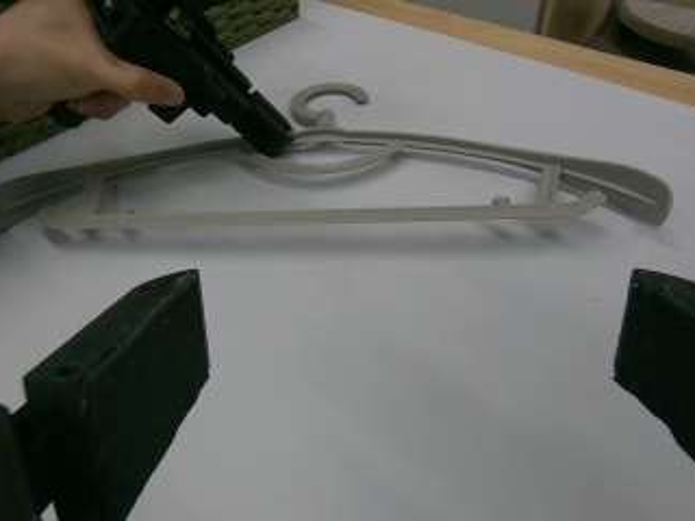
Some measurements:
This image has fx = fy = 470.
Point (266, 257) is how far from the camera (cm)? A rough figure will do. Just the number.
28
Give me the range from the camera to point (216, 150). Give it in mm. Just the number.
348
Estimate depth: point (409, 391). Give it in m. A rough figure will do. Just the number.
0.22
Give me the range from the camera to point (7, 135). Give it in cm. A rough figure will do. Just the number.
36
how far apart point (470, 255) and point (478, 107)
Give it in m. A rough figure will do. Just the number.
0.16
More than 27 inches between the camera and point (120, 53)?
No
